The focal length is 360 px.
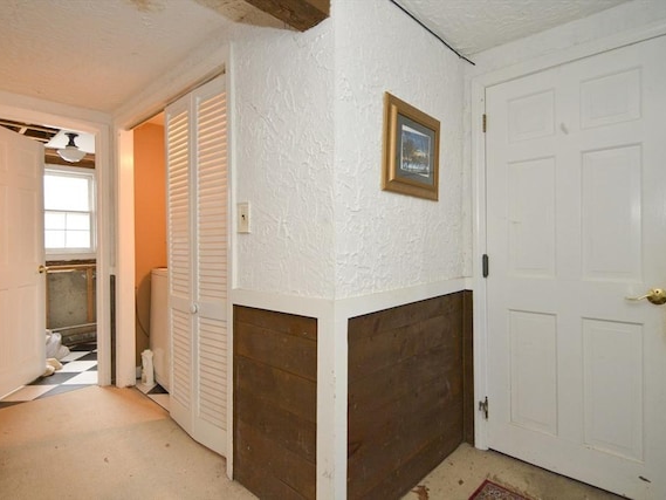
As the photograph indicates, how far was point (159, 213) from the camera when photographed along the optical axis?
3175 mm

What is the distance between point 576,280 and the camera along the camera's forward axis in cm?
165

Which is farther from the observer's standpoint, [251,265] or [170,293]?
[170,293]

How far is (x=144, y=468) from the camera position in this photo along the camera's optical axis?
178 centimetres

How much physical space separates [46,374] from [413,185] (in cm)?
346

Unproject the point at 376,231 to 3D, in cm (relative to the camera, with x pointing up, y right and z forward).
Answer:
(7, 17, 142)

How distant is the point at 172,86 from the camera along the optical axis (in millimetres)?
2106

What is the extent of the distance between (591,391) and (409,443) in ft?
2.86

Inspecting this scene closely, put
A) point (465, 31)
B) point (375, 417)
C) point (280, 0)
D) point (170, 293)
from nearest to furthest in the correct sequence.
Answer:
point (280, 0) < point (375, 417) < point (465, 31) < point (170, 293)

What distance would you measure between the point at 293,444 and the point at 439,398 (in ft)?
2.58

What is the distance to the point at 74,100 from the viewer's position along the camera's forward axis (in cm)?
258

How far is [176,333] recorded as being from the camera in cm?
224

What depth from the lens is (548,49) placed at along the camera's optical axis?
1689 millimetres

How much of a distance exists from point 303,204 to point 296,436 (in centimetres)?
89

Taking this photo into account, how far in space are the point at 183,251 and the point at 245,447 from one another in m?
1.15

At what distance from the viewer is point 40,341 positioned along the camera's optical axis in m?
3.01

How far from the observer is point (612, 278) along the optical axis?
1.57 metres

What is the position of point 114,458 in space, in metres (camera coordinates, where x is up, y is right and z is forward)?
(-1.09, -1.14, 1.87)

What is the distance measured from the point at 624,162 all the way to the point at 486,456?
1558mm

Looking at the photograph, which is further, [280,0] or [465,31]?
[465,31]

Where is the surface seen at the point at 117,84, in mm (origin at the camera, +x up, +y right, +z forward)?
(1080, -1409, 2346)

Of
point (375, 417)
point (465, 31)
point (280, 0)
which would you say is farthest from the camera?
point (465, 31)

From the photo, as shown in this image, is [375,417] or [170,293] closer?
[375,417]
